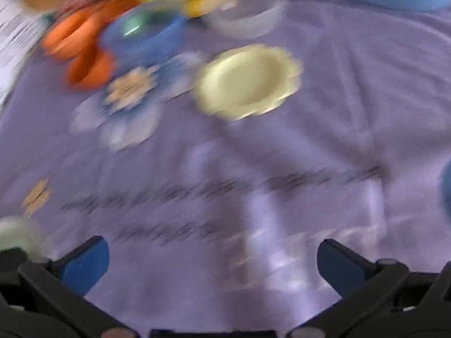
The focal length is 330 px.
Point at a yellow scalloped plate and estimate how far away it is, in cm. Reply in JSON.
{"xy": [247, 81], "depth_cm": 30.4}
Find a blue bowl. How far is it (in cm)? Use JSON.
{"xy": [143, 28], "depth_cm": 39.8}
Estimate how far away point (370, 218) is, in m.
0.200
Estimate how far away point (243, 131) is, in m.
0.273
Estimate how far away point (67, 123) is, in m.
0.365
